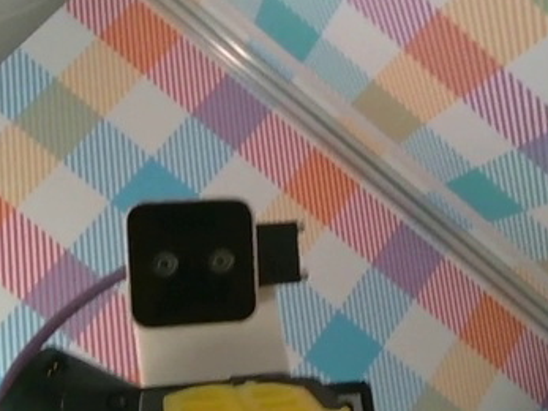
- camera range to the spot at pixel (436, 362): 36.3 inches.
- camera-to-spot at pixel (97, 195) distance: 34.0 inches.
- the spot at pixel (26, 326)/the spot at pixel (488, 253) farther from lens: The spot at pixel (488, 253).
